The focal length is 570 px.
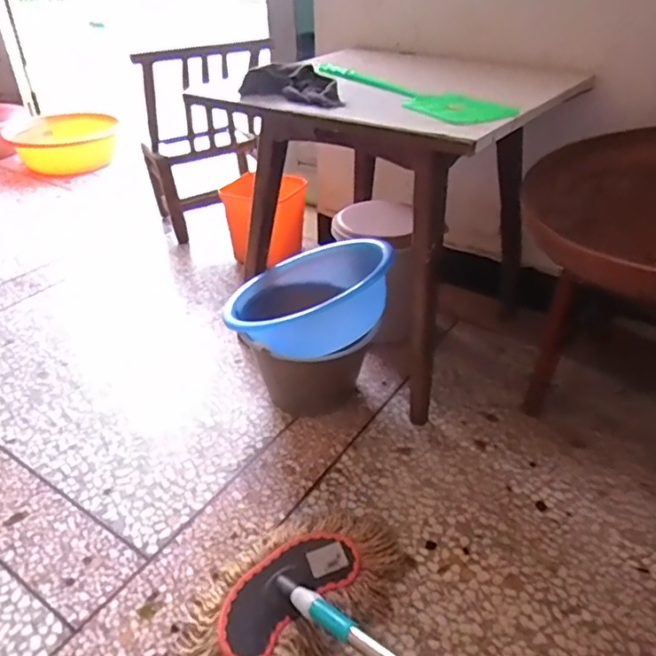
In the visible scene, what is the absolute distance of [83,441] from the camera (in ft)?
3.892

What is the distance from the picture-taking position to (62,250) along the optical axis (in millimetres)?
1931

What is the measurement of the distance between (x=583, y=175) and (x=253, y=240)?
0.722 metres

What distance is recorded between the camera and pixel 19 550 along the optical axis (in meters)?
0.967

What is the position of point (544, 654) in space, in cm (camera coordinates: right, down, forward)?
(31.2, 47.1, 82.1)

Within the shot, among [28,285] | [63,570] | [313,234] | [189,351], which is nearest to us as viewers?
[63,570]

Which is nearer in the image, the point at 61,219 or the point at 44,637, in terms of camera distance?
the point at 44,637

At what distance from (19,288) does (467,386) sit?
1350 millimetres

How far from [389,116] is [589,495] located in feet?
2.530

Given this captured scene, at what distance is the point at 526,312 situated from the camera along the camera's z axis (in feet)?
5.139

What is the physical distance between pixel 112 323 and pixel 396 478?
92.2 cm

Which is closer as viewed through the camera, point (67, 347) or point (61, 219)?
point (67, 347)

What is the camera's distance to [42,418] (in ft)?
4.082

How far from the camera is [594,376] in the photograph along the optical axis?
1.290 meters

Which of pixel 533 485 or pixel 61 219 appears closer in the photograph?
pixel 533 485

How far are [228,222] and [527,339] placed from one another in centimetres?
101.0

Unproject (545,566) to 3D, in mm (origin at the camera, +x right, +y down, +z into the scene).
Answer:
(359, 392, 939)

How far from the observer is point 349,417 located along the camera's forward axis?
1.229 m

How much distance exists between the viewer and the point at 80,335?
152.3 centimetres

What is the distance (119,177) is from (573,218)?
6.448 feet

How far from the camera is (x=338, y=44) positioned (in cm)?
165.7

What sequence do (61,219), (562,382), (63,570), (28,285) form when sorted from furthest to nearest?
(61,219)
(28,285)
(562,382)
(63,570)

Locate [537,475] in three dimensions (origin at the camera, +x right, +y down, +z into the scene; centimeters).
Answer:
(40.0, 28.2, 108.7)
